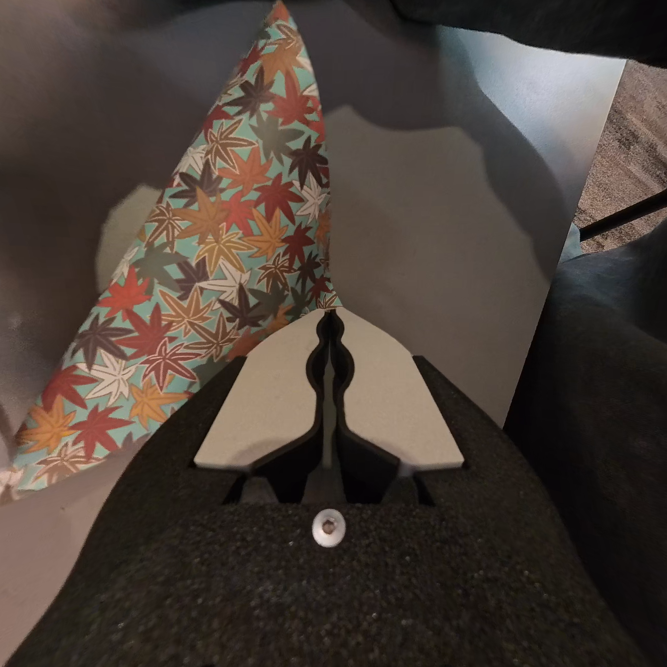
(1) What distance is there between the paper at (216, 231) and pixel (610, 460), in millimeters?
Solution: Somewhere around 200 mm.
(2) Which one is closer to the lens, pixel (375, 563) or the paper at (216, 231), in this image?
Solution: It's pixel (375, 563).
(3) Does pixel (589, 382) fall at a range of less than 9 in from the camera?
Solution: Yes.
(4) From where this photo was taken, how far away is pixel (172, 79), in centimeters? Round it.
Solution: Close to 14 cm.
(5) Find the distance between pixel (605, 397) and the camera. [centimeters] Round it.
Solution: Looks like 14 cm.
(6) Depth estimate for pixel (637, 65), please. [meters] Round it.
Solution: Maybe 1.39 m.
